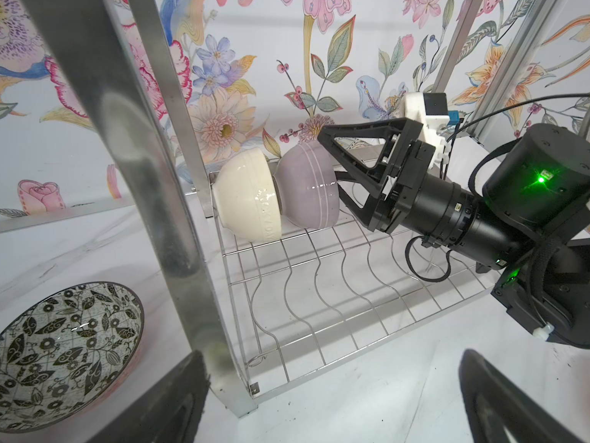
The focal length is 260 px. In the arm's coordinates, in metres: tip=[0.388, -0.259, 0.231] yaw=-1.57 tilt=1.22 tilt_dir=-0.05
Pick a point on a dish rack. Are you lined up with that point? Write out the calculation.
Dish rack: at (160, 175)
Spot straight below the gripper: (304, 436)
Error right in the picture ≈ -0.079 m
Error up in the picture ≈ 0.066 m
Picture right, in the arm's axes = (cos(yaw), sin(yaw)) = (cos(-1.57), sin(-1.57)) = (0.001, -1.000)
Picture up, in the arm's axes = (-sin(yaw), cos(yaw)) = (1.000, 0.001)
Move = error right × picture right + error up × picture up = -0.079 × (0.001, -1.000) + 0.066 × (1.000, 0.001) = (0.066, 0.079) m
New position = tip + move = (0.388, -0.259) + (0.066, 0.079) = (0.454, -0.180) m
Distance to move = √(0.066² + 0.079²) = 0.103 m
Lined up (within 0.02 m)? 0.103 ≥ 0.02, so no
